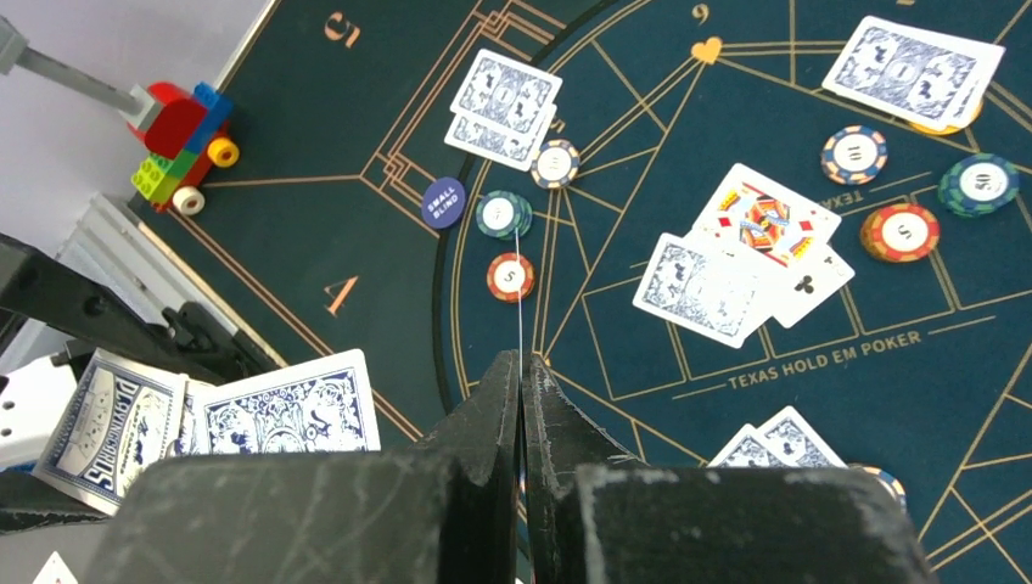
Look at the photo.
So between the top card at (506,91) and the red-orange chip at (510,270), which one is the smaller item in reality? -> The red-orange chip
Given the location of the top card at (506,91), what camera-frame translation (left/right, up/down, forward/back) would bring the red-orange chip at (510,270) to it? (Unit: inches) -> 0.2 inches left, then 6.4 inches up, then 1.2 inches forward
